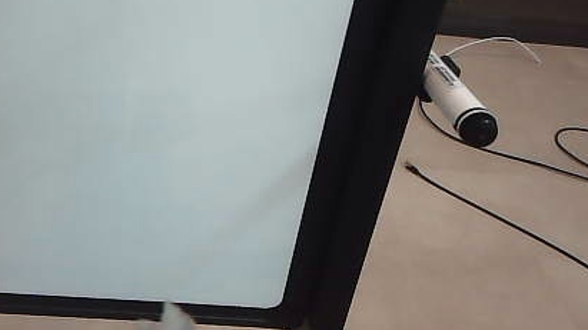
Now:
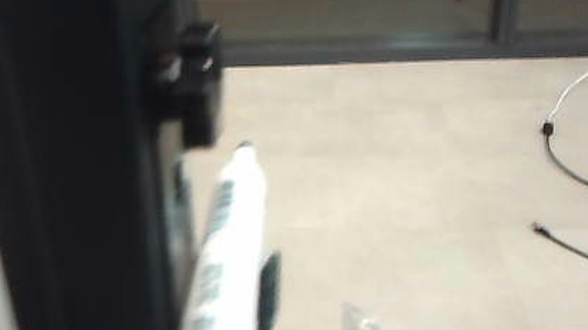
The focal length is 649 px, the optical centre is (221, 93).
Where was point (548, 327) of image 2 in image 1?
[413, 240]
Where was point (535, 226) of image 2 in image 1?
[407, 164]
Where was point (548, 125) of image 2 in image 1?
hidden
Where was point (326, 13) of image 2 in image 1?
out of view
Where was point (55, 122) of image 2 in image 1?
out of view
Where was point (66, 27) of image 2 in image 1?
out of view
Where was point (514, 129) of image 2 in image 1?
hidden
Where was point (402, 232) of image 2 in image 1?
hidden
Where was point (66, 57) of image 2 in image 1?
out of view
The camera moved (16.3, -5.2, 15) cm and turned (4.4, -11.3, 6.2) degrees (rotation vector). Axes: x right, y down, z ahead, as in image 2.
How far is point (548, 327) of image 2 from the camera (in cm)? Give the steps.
In image 1: (413, 240)
Lens distortion: small
Corrected for the turn = (413, 240) rotated by (-4.4, 11.3, -6.2) degrees = (588, 277)
Parallax in y = 277 - 327 = -50 px
Pixels from centre = 277 - 93 = 184 px
Depth = (focal length * move down - pixels from centre * move ahead) / parallax = (649 * (-5.2) - 184 * 15) / (-50) = (-3374.8 - 2760) / (-50) = -6134.8 / (-50) = 122.7 cm
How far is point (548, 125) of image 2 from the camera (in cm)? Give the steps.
In image 1: hidden, so can't triangulate
Estimated depth: about 189.7 cm
